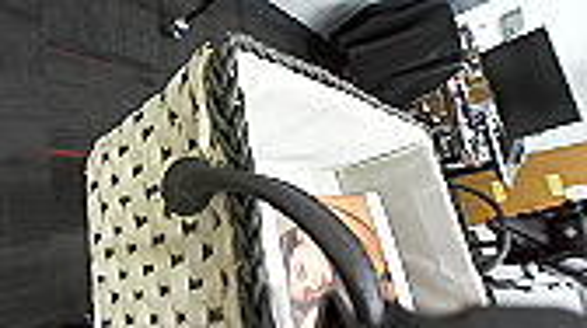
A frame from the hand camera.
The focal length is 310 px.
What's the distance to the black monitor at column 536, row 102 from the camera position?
173.3 centimeters

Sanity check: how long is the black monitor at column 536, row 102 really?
54.1 centimeters

